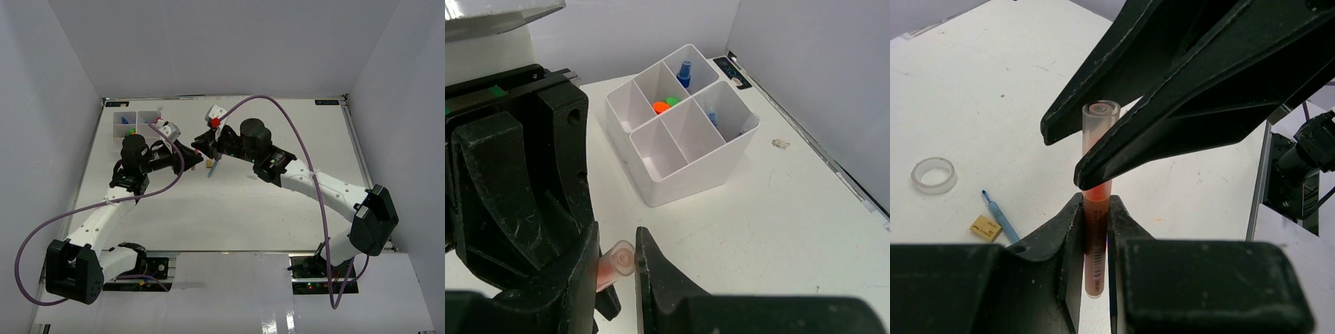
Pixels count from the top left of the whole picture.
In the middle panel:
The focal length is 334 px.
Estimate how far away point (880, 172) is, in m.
0.549
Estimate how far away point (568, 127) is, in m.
0.136
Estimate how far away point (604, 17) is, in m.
0.614
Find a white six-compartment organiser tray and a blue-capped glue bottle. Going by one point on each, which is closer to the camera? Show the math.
White six-compartment organiser tray: at (691, 181), depth ≈ 45.4 cm
Blue-capped glue bottle: at (685, 72), depth ≈ 52.4 cm
Depths: 45.4 < 52.4
Answer: white six-compartment organiser tray
